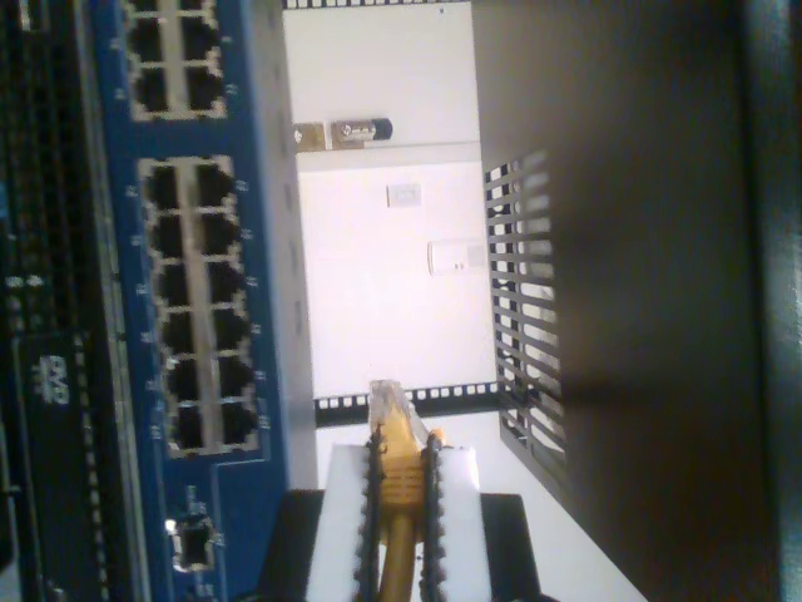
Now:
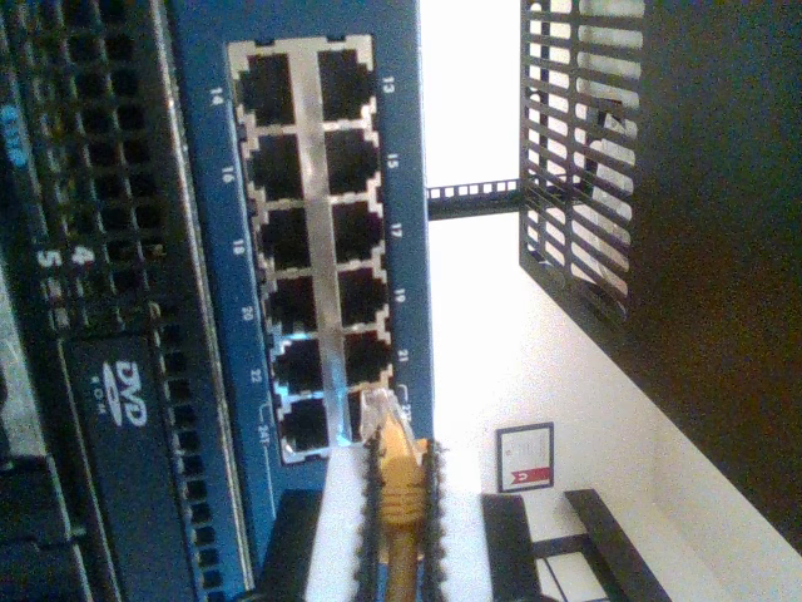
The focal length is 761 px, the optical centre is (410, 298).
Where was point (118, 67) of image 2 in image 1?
[67, 168]
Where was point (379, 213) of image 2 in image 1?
[239, 270]
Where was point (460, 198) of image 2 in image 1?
[469, 402]
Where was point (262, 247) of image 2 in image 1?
[157, 290]
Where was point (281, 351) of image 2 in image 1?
[171, 367]
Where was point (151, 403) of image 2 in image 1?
[72, 388]
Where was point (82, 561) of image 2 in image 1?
[14, 511]
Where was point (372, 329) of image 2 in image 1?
[236, 354]
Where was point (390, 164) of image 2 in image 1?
[246, 237]
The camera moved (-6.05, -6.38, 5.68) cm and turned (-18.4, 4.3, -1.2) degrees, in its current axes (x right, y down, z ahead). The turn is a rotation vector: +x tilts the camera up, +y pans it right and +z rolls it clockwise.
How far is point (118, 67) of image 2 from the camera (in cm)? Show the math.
Match in image 1: (67, 168)
Lens distortion: small
With the camera's turn undone = (67, 168) rotated by (18.4, -4.3, 1.2) degrees = (-46, -130)
Disparity in y = -130 − 67 = -197 px
Pixels from centre = -130 − 298 = -428 px
Depth = (focal length × move down − pixels from centre × move ahead) ÷ disparity = (761 × (-6.38) − (-428) × 5.68) ÷ (-197) = (-4855.18 − (-2431.04)) ÷ (-197) = -2424.14 ÷ (-197) = 12.3 cm
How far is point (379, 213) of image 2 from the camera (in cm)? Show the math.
Match in image 1: (239, 270)
Lens distortion: small
With the camera's turn undone = (239, 270) rotated by (18.4, -4.3, 1.2) degrees = (167, 5)
Disparity in x = 167 − 379 = -212 px
Pixels from centre = 167 − 410 = -243 px
Depth = (focal length × move right − pixels from centre × move ahead) ÷ disparity = (761 × (-6.05) − (-243) × 5.68) ÷ (-212) = (-4604.05 − (-1380.24)) ÷ (-212) = -3223.81 ÷ (-212) = 15.2 cm
